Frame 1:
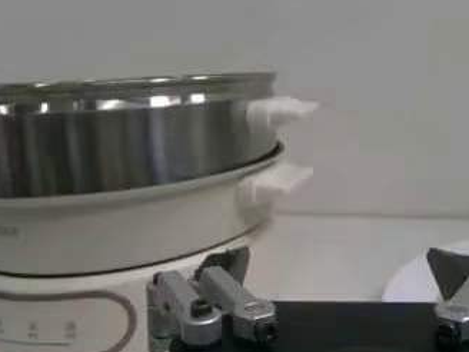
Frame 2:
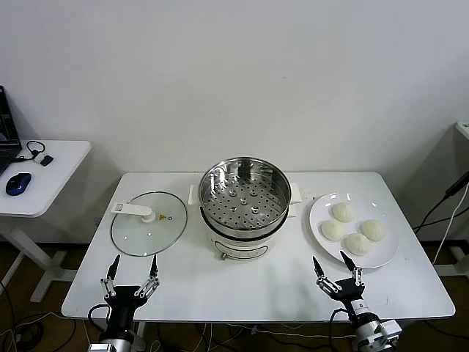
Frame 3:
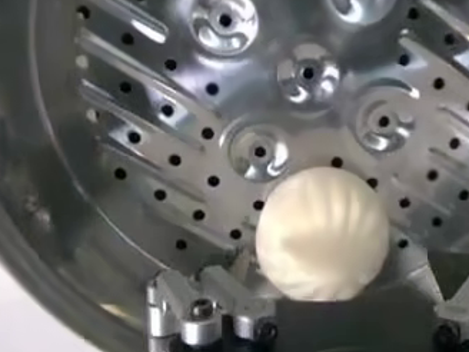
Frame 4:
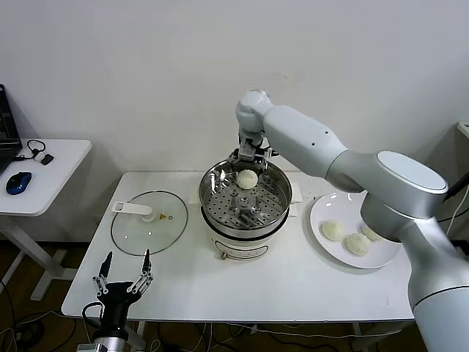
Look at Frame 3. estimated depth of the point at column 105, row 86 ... 0.26 meters
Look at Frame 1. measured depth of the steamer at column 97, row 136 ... 0.32 meters
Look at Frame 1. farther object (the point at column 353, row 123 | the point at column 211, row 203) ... the point at column 353, row 123
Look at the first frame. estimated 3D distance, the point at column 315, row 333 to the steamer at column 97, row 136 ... 0.22 meters
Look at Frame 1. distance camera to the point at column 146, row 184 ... 0.33 meters
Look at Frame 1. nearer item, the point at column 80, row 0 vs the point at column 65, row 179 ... the point at column 65, row 179
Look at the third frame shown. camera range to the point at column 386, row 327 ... 0.15 meters
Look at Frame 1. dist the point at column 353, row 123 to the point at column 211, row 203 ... 0.37 meters
